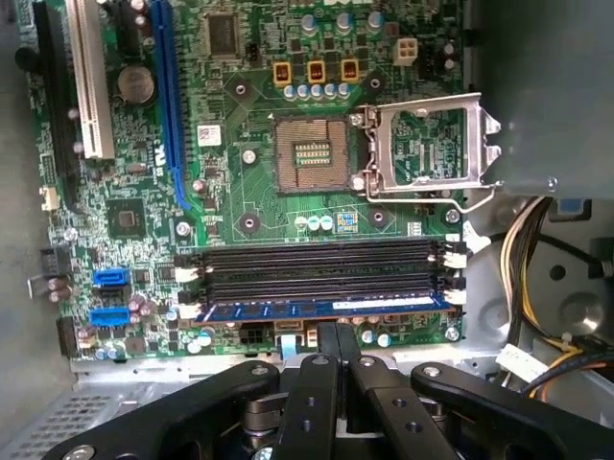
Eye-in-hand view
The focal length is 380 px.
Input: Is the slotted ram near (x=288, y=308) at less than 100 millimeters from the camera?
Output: no
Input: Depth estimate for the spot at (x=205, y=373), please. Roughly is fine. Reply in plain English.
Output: The distance between the lens and the spot at (x=205, y=373) is 241 millimeters.
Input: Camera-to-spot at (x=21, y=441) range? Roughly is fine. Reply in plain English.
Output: Relative to the camera, the spot at (x=21, y=441) sits at a depth of 192 millimeters.
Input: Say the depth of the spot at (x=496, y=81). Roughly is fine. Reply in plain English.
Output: The camera depth at the spot at (x=496, y=81) is 192 millimeters.
